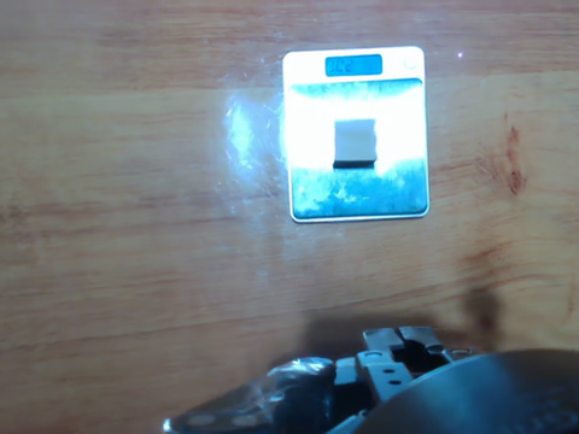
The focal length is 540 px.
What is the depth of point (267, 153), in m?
0.422
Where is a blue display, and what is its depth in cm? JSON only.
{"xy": [352, 64], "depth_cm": 41.1}
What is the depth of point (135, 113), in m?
0.422
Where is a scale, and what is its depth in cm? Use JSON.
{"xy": [320, 192], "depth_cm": 40.9}
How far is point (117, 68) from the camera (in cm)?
42.2
